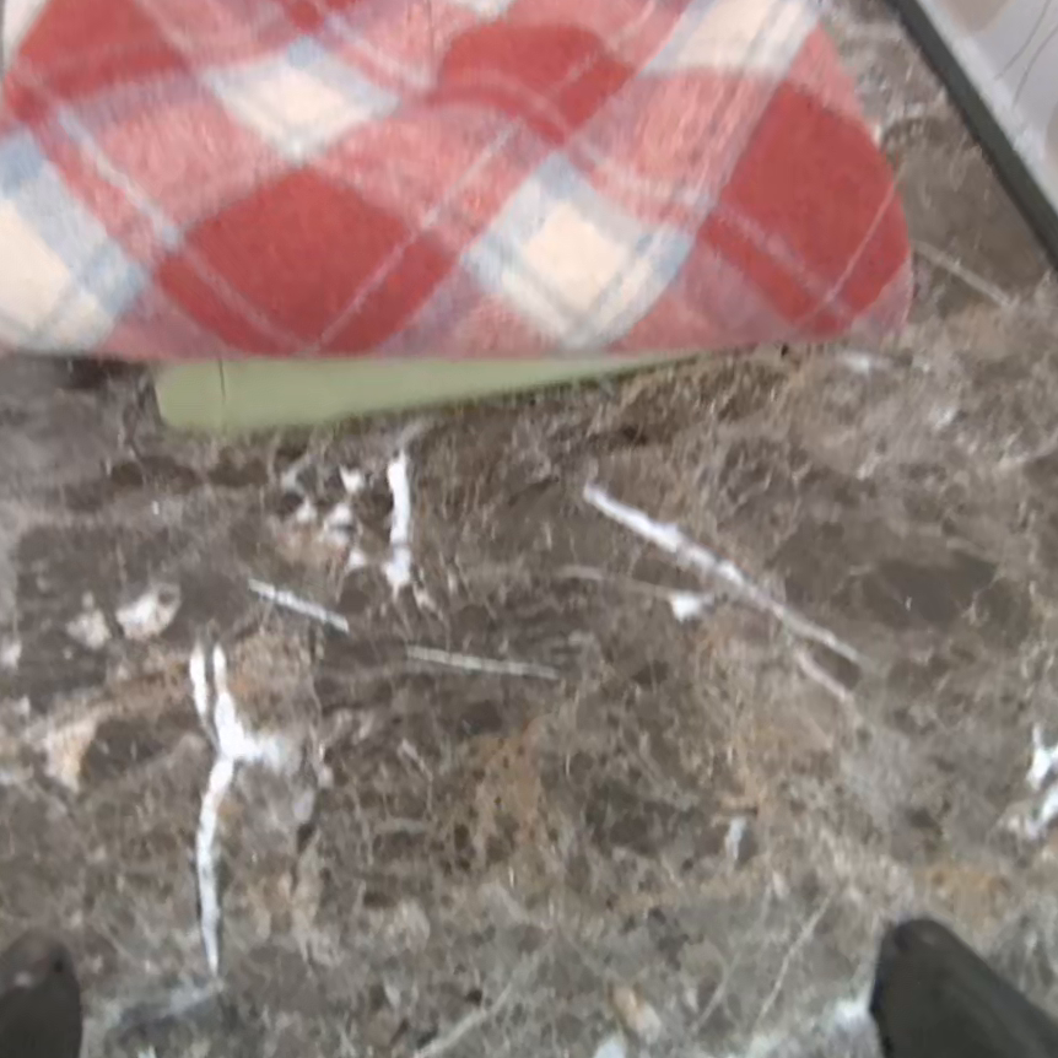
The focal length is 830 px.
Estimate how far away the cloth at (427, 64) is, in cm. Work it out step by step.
True size: about 21.1 cm
Edges: (6, 71), (837, 59)
Apparent size = sqrt((837 - 6)^2 + (71 - 59)^2) = 831 px
Depth = focal length * true size / apparent size = 830 * 21.1 / 831 = 21.1 cm
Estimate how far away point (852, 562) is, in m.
0.231
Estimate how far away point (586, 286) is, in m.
0.204
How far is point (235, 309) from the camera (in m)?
0.195
